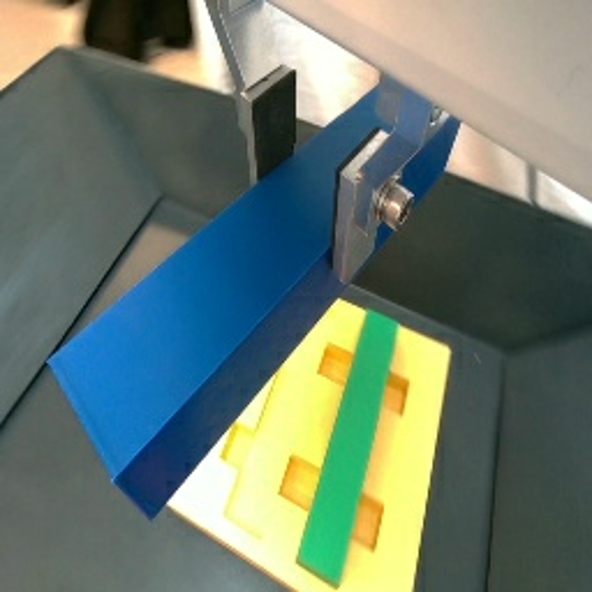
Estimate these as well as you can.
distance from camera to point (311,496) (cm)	36.2
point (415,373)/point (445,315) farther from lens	point (445,315)
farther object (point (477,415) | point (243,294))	point (477,415)
